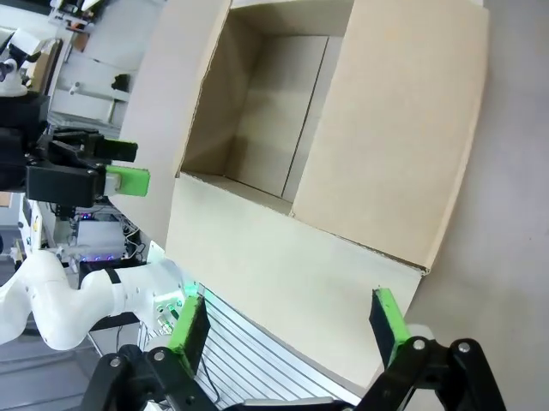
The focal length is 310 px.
Report the depth value at the point at (387, 378). approx. 7.7 centimeters
How far off is the point at (364, 61) from whoever took this picture? approx. 22.1 centimeters
Can you see whether the point at (156, 288) or the point at (328, 212) is farther from the camera? the point at (156, 288)
How far from the camera would you say the point at (155, 254) is? approx. 78.9 centimeters
How far off is the point at (364, 61) from the point at (215, 196)? approx. 23.1 centimeters
From where this photo was taken, how far away is the point at (215, 196)? approx. 37.1 centimeters
How far off is the point at (207, 104) from whoever took this picture? approx. 41.9 centimeters
